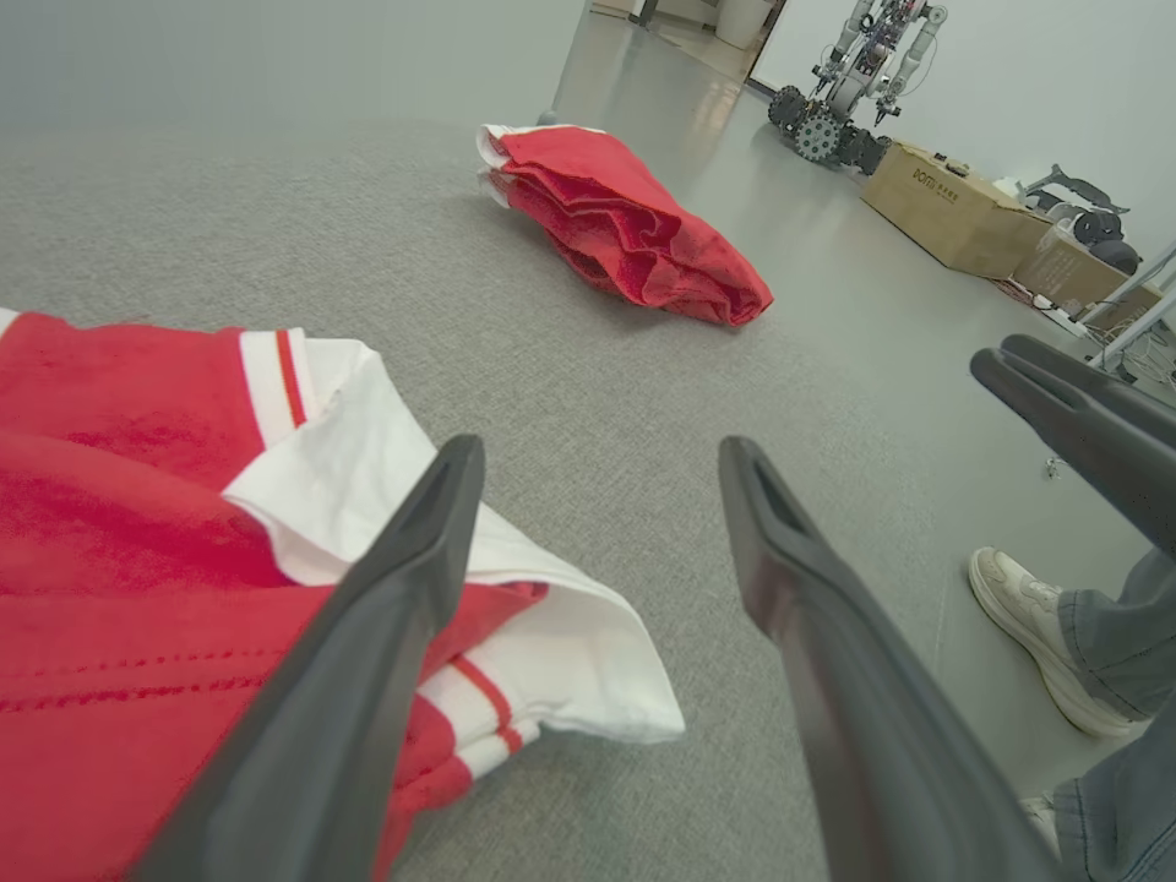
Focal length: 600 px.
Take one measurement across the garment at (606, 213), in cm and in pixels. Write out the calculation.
Actual span ≈ 16.1 cm
Endpoints: (510, 128), (732, 325)
Span in pixels = √((732 − 510)² + (325 − 128)²) = 297 px
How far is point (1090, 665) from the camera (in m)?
0.689
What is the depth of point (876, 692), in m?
0.065
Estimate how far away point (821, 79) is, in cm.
274.1
